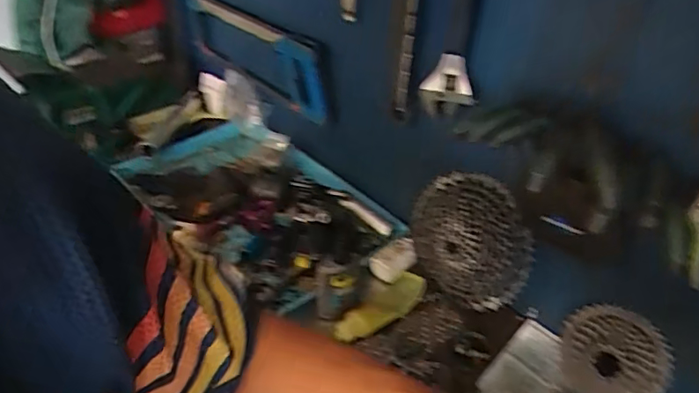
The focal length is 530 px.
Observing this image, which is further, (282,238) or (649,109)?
(282,238)

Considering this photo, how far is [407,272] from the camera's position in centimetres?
81.2

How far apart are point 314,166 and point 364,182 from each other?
0.379 feet

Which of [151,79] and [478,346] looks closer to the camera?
[478,346]

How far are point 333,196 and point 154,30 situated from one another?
56.3cm

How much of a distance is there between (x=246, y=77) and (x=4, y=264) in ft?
2.983

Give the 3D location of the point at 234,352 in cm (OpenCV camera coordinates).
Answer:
(-7.0, 9.6, 33.1)

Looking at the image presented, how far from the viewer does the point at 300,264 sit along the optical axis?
831 mm

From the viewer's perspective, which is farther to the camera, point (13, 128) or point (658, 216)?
point (658, 216)

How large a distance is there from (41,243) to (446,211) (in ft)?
2.061

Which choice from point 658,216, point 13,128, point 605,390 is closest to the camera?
point 13,128

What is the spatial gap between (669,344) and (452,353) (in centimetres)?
27.2

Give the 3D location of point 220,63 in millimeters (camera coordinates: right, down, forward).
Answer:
(-253, -262, 1093)

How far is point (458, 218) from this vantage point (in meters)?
0.736

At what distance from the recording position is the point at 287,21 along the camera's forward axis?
3.049 ft

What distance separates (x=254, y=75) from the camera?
1.028 metres

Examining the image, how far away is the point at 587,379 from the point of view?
0.631m

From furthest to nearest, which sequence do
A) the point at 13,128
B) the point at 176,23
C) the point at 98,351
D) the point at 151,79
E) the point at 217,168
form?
the point at 151,79
the point at 176,23
the point at 217,168
the point at 98,351
the point at 13,128

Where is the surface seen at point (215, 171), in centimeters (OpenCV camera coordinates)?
(-23.8, -4.4, 98.2)

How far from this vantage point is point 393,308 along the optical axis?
764 mm

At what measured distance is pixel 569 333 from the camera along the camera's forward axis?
2.194 feet

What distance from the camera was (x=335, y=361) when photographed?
35.2 cm

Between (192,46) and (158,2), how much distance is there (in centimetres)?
11.8
